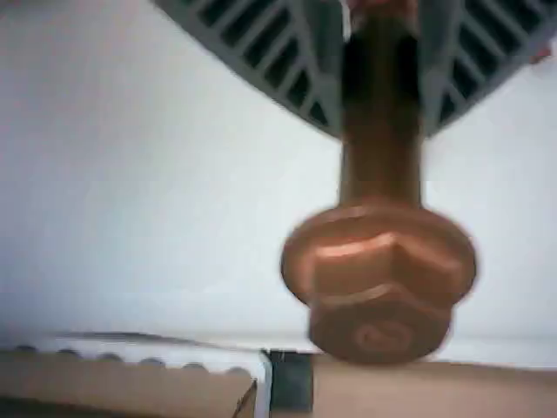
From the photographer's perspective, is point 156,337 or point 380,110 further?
point 156,337

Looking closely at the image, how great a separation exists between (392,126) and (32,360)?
0.298 meters

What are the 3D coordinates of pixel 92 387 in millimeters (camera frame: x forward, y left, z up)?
(275, 122, -127)

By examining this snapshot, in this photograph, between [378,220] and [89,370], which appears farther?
[89,370]

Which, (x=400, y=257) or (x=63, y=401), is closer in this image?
(x=400, y=257)

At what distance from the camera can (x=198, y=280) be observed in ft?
0.926

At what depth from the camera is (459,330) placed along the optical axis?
287 mm

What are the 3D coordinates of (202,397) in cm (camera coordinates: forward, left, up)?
(27.7, 4.7, -13.5)

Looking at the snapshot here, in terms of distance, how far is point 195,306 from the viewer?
0.282 m

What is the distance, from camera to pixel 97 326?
277 millimetres

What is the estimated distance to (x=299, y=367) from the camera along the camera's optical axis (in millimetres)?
281

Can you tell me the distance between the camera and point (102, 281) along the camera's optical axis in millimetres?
279

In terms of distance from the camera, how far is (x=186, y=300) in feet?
0.925

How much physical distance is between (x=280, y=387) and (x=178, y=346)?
7.8cm

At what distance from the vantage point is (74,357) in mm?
275

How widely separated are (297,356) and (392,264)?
0.790 feet

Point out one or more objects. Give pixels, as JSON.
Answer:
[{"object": "bolt", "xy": [380, 262]}]

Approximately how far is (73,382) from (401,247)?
0.288m
